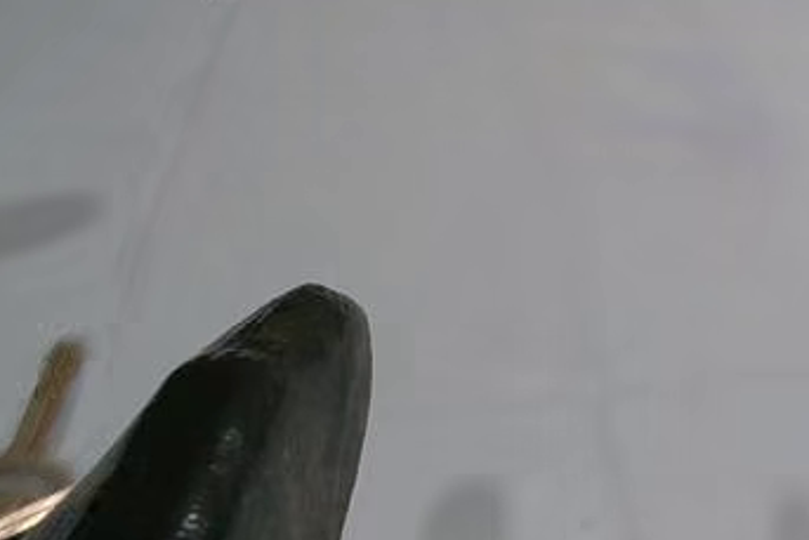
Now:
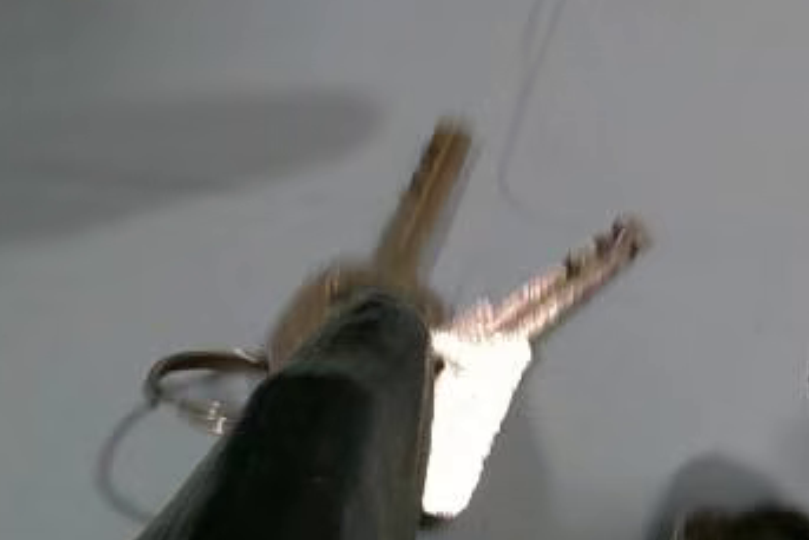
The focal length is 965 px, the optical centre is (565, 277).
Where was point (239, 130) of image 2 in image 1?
out of view
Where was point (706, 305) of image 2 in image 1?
hidden
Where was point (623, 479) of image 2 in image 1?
hidden
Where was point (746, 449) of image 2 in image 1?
hidden
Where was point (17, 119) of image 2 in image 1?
out of view
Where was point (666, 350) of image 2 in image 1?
hidden
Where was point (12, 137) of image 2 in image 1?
out of view
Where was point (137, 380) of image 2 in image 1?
out of view
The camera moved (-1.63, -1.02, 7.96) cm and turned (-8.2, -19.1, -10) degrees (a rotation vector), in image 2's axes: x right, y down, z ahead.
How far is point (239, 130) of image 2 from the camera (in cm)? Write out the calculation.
In image 1: out of view, so can't triangulate
Depth by eye ≈ 13.8 cm
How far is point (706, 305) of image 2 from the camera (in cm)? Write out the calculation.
In image 1: hidden, so can't triangulate
Depth by eye ≈ 12.8 cm
